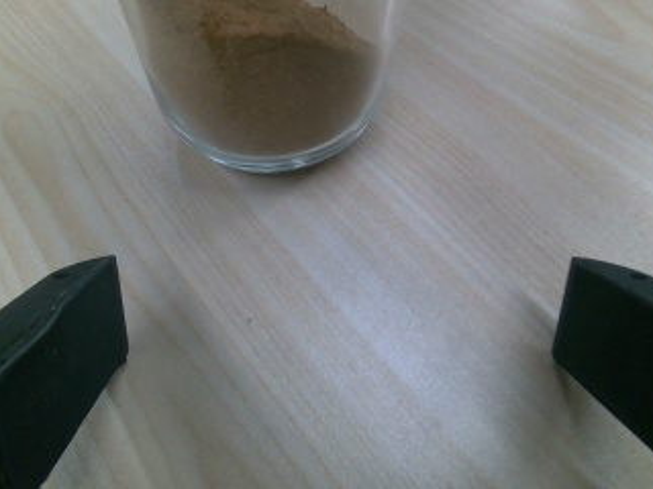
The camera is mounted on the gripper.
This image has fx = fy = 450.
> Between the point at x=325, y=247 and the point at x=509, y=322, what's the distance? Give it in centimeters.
6.1 cm.
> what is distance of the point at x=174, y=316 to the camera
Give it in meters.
0.130 m.
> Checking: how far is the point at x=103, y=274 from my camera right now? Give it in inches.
3.2 in.
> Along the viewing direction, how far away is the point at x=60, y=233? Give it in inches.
5.5 in.
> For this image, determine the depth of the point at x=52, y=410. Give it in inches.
2.6 in.
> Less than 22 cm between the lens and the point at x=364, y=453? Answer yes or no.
Yes.
